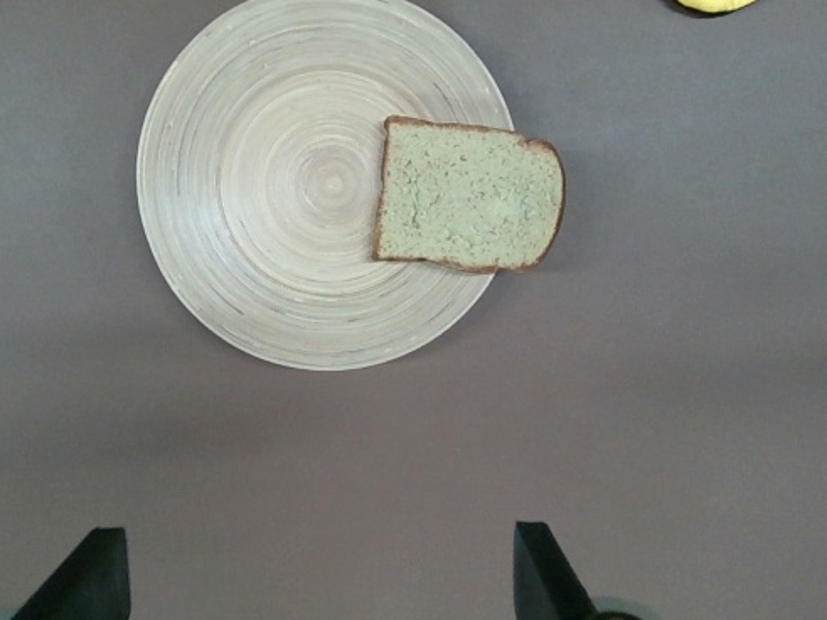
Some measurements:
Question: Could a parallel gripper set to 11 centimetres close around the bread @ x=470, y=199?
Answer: no

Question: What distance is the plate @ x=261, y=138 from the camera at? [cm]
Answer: ~53.4 centimetres

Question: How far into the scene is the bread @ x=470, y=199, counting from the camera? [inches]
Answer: ~19.8 inches

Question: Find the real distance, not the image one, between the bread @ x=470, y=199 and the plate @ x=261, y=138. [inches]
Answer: ~7.0 inches

